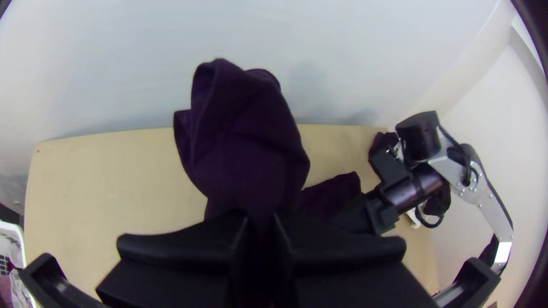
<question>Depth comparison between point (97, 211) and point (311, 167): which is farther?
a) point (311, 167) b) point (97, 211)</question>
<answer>a) point (311, 167)</answer>
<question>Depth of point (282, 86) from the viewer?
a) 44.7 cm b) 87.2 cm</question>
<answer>a) 44.7 cm</answer>
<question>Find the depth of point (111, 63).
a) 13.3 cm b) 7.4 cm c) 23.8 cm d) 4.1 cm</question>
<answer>c) 23.8 cm</answer>
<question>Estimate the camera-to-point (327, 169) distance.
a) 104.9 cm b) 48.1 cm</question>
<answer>b) 48.1 cm</answer>
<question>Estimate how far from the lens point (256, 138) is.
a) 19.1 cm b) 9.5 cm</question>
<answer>b) 9.5 cm</answer>
